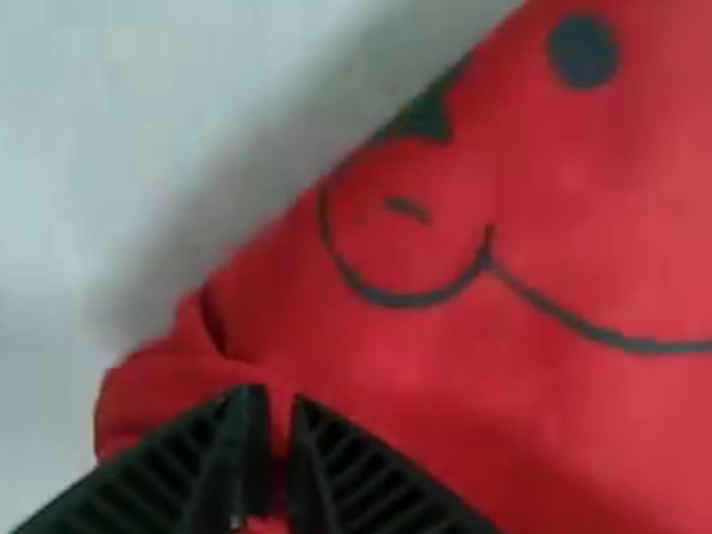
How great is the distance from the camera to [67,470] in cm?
16.4

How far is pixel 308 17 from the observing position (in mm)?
158

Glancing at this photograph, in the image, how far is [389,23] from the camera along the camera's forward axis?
0.522 feet

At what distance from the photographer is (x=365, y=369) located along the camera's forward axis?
0.15 m

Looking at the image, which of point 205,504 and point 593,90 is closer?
point 205,504

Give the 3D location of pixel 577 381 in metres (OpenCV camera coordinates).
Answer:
(0.038, 0.019, 0.157)

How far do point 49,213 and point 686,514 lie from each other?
0.12 meters

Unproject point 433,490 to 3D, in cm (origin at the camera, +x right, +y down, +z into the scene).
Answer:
(0.9, 2.6, 10.7)

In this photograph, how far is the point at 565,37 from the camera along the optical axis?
151mm

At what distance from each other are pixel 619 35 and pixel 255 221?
0.07m

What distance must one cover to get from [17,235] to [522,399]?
93 mm

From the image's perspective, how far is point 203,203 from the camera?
0.16 meters

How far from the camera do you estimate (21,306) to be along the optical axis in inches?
6.32

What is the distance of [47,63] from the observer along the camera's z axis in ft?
0.51

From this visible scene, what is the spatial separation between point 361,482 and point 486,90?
0.237 feet

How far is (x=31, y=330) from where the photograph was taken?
0.529ft

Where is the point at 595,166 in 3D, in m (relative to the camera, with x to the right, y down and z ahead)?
(0.039, -0.016, 0.153)

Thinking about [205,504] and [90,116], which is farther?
[90,116]

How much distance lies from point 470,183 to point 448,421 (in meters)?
0.04

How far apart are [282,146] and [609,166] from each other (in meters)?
0.06
